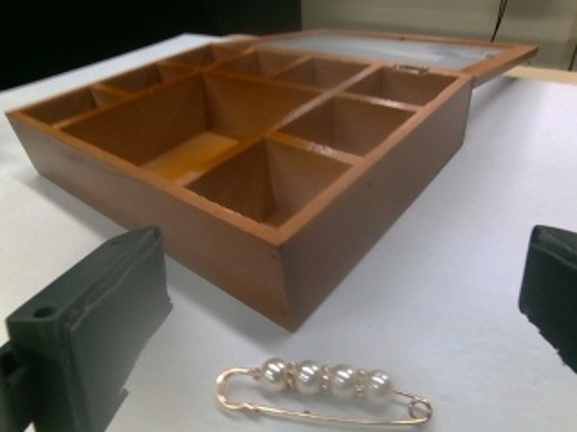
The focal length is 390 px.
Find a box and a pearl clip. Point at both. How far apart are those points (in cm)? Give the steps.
Box: pixel (264, 144), depth ≈ 20.4 cm
Pearl clip: pixel (312, 378), depth ≈ 14.6 cm
Offset across the image ≈ 10.1 cm
Depth offset = 20.4 - 14.6 = 5.8 cm
Straight-line distance = sqrt(offset across the image^2 + depth offset^2) = sqrt(10.1^2 + 5.8^2) = 11.6 cm
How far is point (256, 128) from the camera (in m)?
0.299
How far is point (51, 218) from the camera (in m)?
0.251
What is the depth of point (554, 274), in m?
0.078
